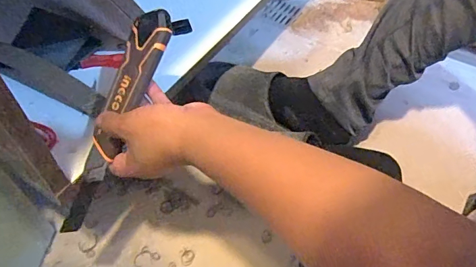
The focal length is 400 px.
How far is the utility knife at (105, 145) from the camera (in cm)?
43.1
